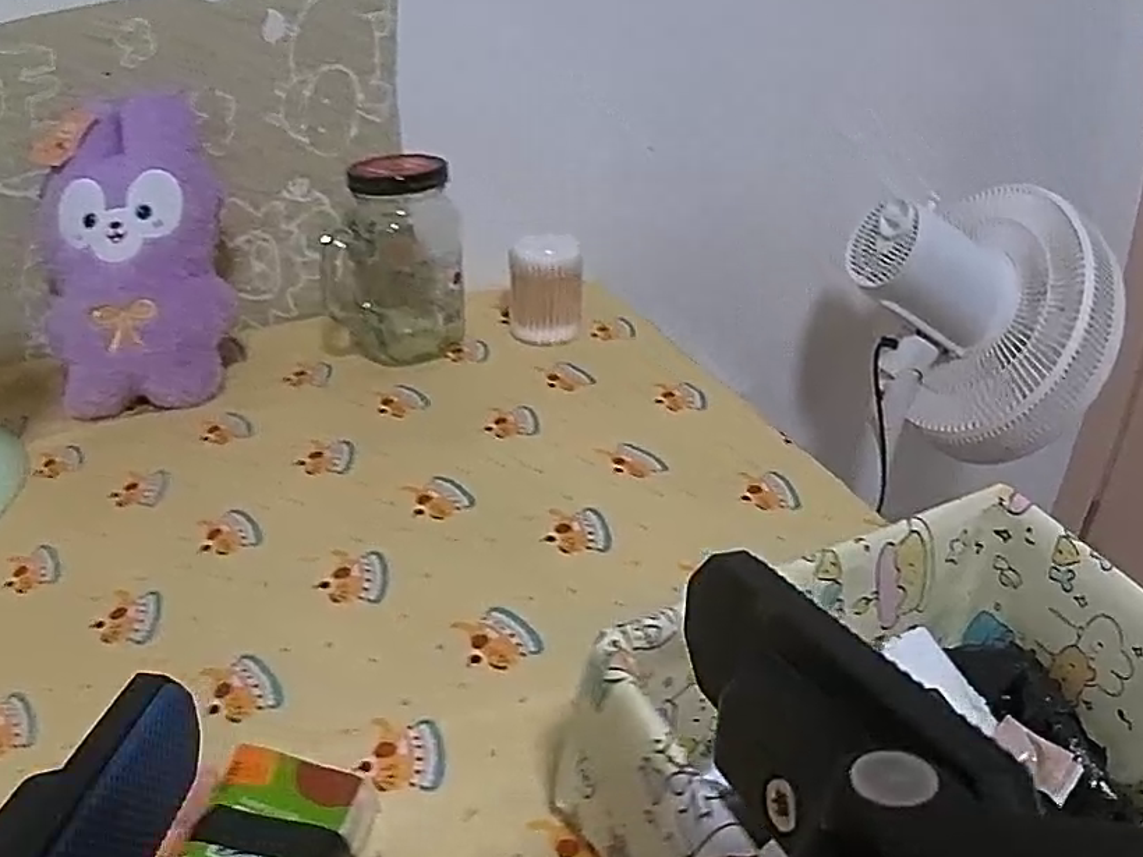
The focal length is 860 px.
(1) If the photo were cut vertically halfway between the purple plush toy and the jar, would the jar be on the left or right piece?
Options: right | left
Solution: right
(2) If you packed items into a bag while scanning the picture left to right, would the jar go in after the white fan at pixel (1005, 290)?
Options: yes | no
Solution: no
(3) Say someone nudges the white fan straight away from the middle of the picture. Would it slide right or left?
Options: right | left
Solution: right
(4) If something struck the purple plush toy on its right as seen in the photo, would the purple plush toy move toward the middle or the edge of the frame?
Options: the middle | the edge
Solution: the edge
